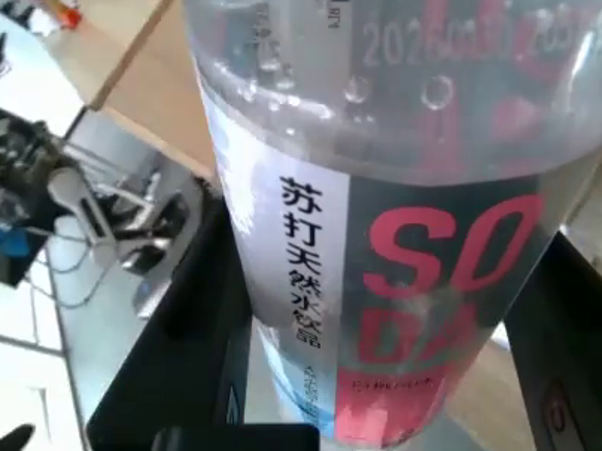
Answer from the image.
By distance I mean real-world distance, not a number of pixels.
Query: Estimate the distance that separates point x=122, y=426 and point x=152, y=362. No need to be exact.
Result: about 1cm
Query: What depth would a depth sensor at the camera report for point x=122, y=426? No need to be exact.
Result: about 7cm
Query: What depth would a depth sensor at the camera report for point x=152, y=362? No need to be exact.
Result: about 8cm
Query: Depth of point x=134, y=418 from the viewer? No need to be exact.
Result: about 7cm
